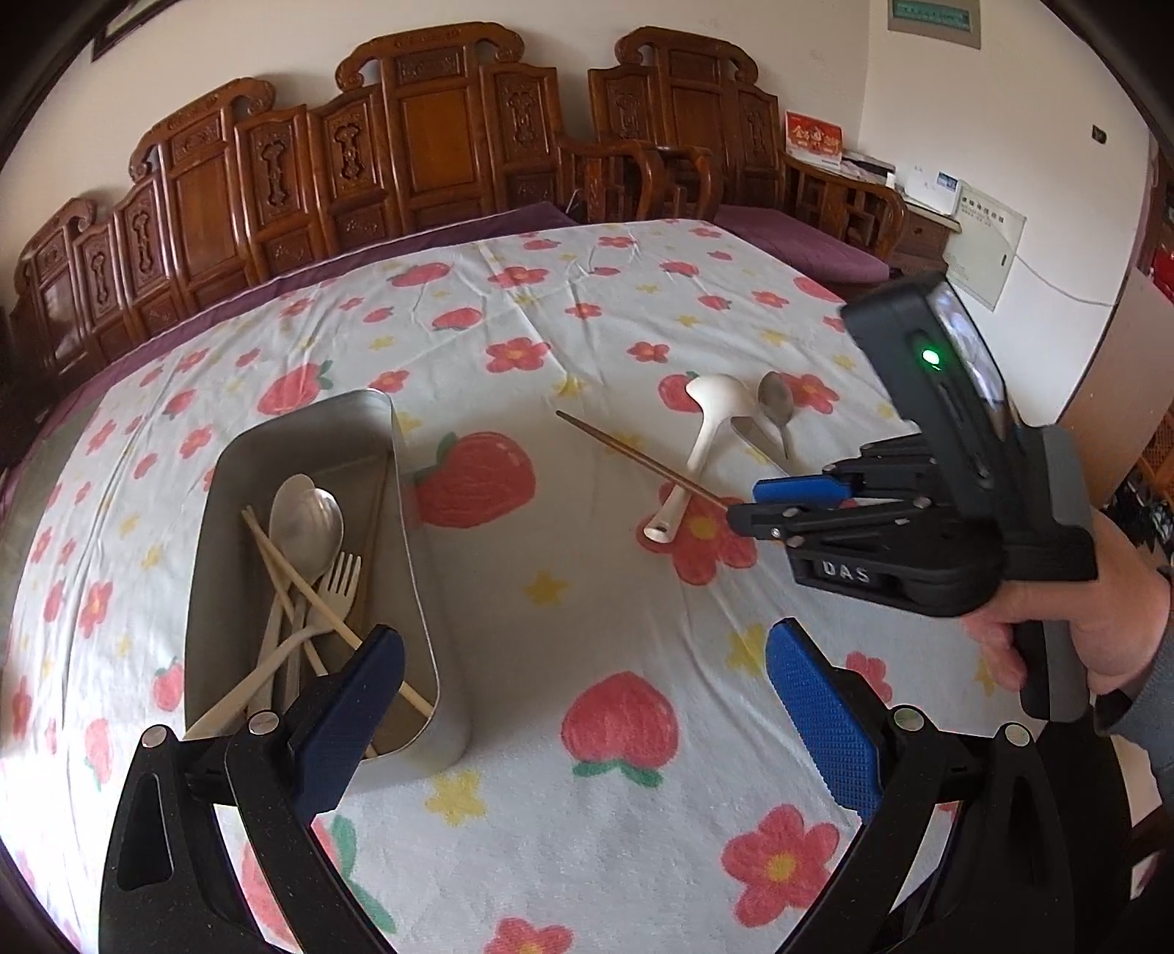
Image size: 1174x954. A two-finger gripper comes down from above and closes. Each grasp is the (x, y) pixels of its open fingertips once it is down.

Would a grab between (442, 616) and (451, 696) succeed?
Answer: No

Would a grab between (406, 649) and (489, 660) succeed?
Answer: Yes

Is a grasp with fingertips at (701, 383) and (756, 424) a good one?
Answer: Yes

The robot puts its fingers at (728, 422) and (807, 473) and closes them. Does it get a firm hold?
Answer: No

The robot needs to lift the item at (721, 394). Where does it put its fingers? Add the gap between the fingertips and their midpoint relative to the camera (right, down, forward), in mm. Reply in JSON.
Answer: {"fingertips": [[686, 376], [767, 435]], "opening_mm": 80, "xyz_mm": [99, -68, 307]}

